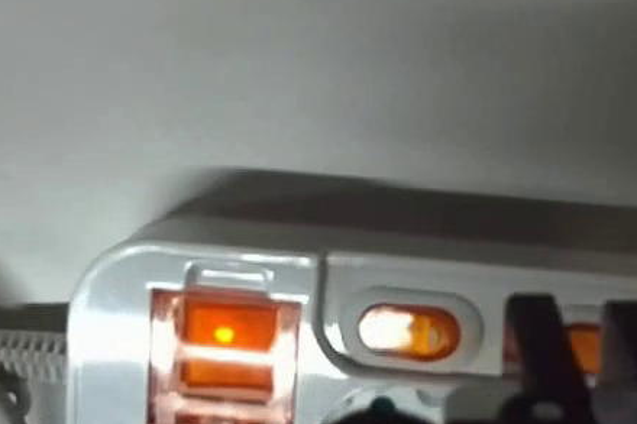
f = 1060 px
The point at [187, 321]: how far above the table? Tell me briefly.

Measured up from the table, the point at [187, 321] is at 32 mm.

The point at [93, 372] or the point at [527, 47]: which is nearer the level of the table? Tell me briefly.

The one that's lower is the point at [527, 47].

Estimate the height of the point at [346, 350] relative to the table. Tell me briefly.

Relative to the table, the height of the point at [346, 350] is 32 mm.

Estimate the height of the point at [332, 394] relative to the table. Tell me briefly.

Relative to the table, the height of the point at [332, 394] is 32 mm.

